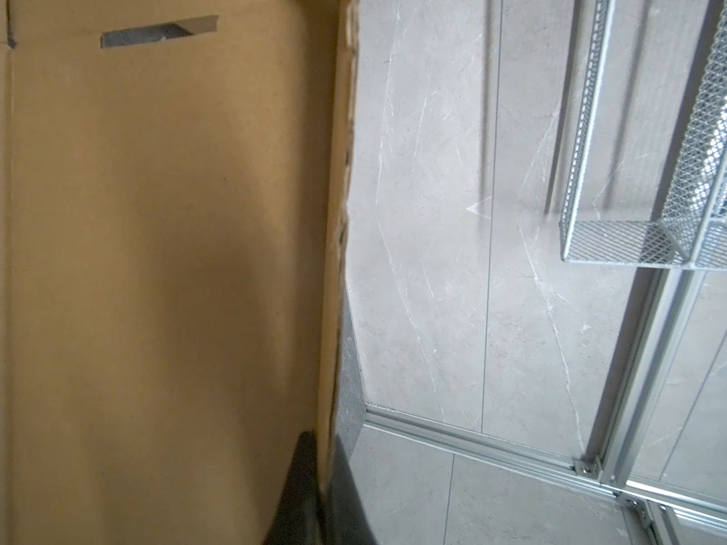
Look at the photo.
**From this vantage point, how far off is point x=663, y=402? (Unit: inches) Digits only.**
19.4

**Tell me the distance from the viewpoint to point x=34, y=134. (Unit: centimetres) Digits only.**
12.0

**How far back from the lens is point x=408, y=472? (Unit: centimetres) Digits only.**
61.9

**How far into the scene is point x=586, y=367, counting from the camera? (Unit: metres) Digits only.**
0.508

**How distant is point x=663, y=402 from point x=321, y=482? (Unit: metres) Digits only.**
0.612

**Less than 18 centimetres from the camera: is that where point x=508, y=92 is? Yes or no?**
No.

